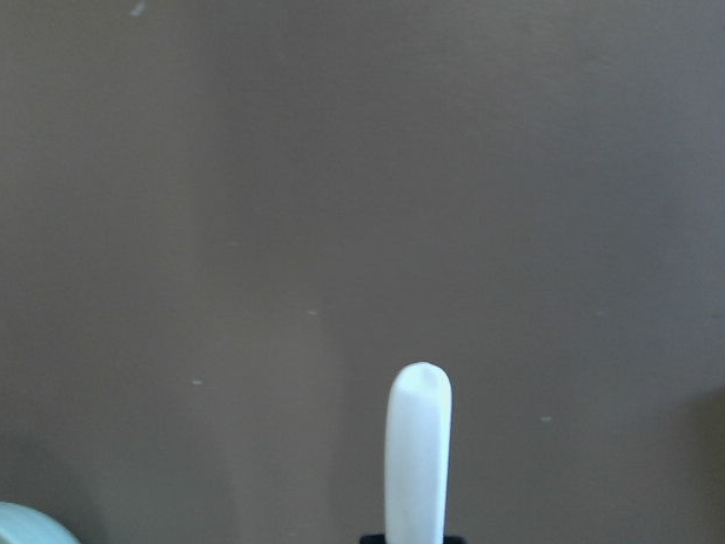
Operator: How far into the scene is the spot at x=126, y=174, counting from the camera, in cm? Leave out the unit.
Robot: 30.8
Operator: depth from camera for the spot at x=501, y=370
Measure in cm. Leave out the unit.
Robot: 26.1
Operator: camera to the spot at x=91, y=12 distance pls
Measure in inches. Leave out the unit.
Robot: 12.4
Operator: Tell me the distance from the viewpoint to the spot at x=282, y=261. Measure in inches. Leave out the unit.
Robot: 11.3
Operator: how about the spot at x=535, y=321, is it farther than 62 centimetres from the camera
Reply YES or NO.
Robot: NO.
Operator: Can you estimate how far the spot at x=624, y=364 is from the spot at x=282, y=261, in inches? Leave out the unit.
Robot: 6.8
